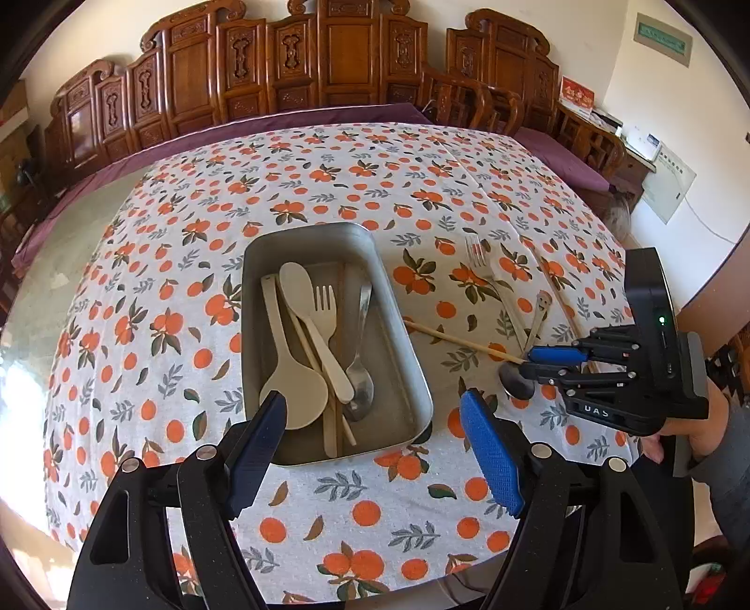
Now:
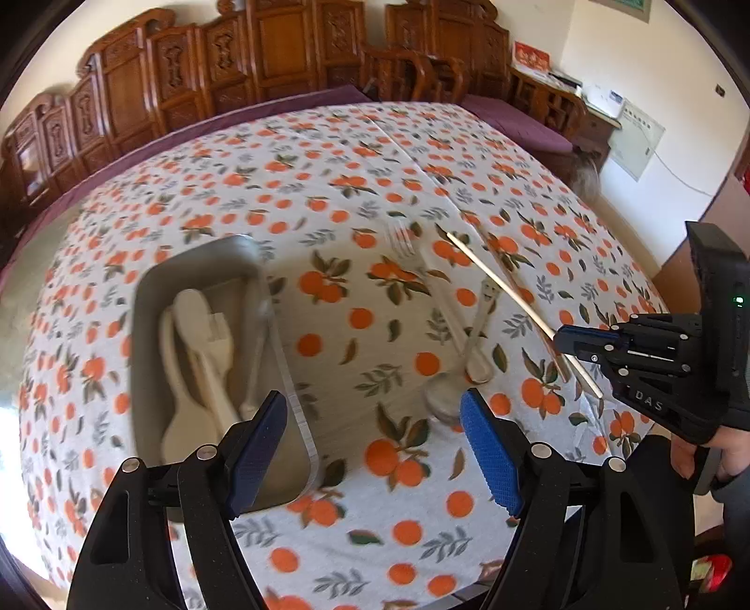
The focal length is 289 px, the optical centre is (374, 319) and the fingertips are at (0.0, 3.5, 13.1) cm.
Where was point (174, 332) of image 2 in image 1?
[277, 298]
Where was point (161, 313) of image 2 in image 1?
[261, 280]
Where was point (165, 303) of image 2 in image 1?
[267, 272]
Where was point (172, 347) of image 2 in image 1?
[277, 310]
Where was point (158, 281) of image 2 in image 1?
[264, 250]
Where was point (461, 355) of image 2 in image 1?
[522, 350]
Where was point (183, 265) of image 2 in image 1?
[292, 240]
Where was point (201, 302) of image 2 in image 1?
[306, 276]
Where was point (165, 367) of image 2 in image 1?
[271, 326]
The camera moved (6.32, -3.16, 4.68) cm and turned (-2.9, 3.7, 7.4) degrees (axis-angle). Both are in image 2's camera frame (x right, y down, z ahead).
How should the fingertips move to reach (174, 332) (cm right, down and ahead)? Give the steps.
In image 1: (277, 298)
Lens distortion: too large to triangulate
Depth: about 20.6 cm
Right of the camera: about -17.4 cm
Down from the camera: about 1.1 cm
From the fingertips = (right, down, depth) - fingertips = (-17.4, 1.1, 20.6) - (0.0, 3.5, 13.1) = (-17.4, -2.4, 7.5) cm
Between the fingers? no
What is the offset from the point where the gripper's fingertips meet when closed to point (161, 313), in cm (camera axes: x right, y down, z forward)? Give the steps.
In image 1: (261, 280)
Lens distortion: too large to triangulate
Depth: about 21.4 cm
Right of the camera: about -19.8 cm
Down from the camera: about -0.5 cm
From the fingertips = (right, down, depth) - fingertips = (-19.8, -0.5, 21.4) - (0.0, 3.5, 13.1) = (-19.8, -4.0, 8.3) cm
Between the fingers? no
